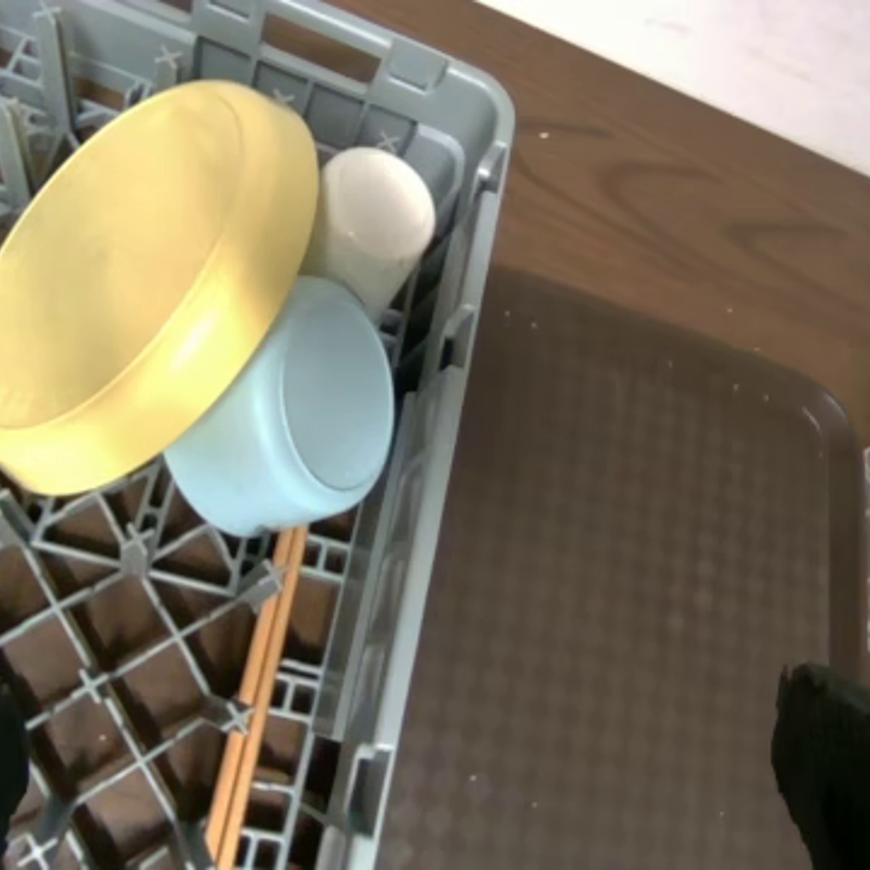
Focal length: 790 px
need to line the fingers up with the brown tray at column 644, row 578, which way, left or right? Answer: right
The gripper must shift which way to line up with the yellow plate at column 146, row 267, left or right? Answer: left
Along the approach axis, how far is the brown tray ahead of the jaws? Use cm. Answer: 29.9
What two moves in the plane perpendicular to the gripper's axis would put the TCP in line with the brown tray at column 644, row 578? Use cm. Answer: right 14.6, down 20.0
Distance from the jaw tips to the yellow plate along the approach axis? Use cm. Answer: 20.1
